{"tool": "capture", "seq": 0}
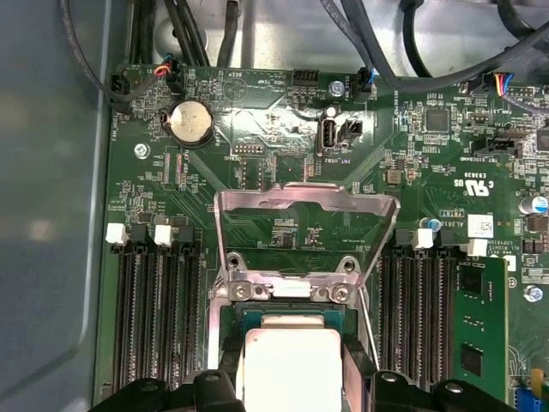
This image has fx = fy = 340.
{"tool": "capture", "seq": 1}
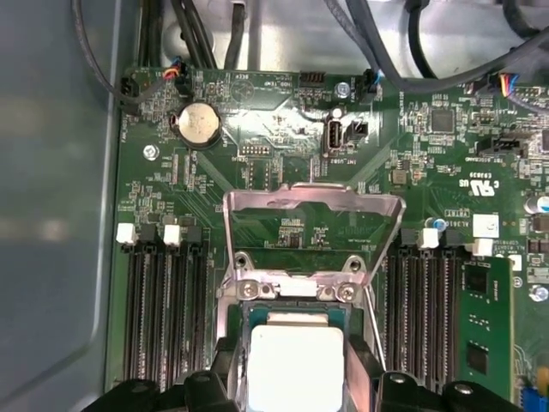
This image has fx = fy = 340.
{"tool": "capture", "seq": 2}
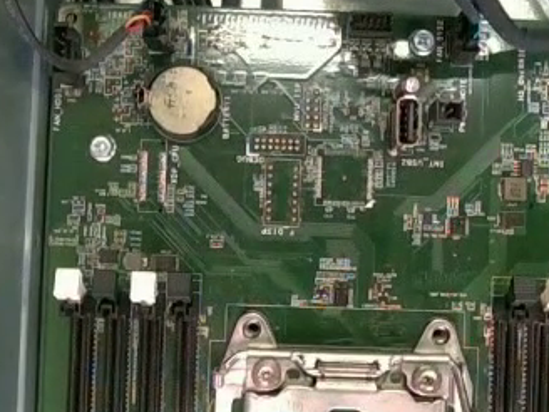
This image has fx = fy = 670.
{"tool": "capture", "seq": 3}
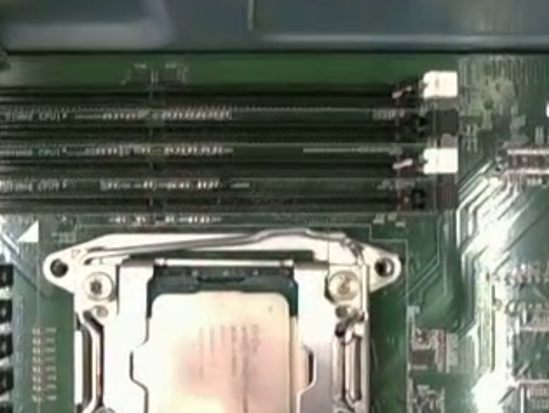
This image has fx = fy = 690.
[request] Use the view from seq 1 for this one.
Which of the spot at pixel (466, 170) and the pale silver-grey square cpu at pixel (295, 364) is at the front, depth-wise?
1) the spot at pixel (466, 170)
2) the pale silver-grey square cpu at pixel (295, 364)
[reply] 2) the pale silver-grey square cpu at pixel (295, 364)
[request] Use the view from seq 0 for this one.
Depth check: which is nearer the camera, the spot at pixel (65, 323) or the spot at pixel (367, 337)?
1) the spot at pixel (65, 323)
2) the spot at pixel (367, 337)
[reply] 1) the spot at pixel (65, 323)
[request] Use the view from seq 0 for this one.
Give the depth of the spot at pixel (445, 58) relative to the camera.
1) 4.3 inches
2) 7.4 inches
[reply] 2) 7.4 inches
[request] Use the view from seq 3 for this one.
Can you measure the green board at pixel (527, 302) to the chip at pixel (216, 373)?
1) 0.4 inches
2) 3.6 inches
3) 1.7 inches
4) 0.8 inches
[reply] 2) 3.6 inches
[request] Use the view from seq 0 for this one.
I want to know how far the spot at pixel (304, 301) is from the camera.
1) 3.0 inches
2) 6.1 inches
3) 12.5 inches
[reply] 2) 6.1 inches
